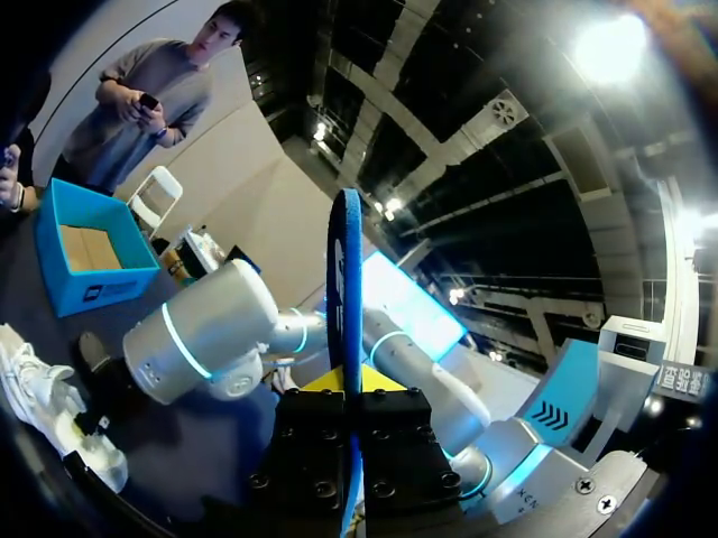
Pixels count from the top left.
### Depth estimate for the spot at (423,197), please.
5.75 m

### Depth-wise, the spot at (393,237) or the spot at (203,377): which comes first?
the spot at (203,377)

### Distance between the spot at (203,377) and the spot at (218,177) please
2.53 m

